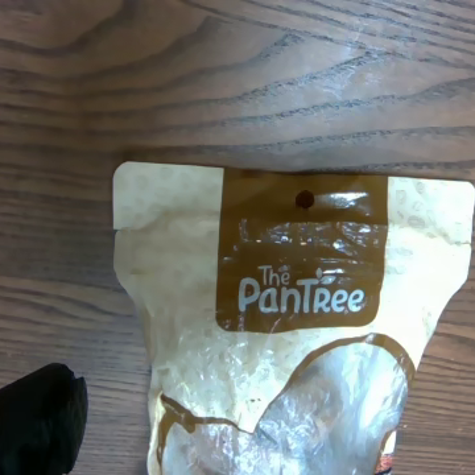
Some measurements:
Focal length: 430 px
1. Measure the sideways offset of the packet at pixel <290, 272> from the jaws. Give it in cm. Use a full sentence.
Taken left-right from the claw, the packet at pixel <290, 272> is located 0.4 cm right.
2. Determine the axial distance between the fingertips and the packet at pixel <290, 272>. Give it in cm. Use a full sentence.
The forward distance from the fingertips along the approach axis to the packet at pixel <290, 272> is 7.9 cm.
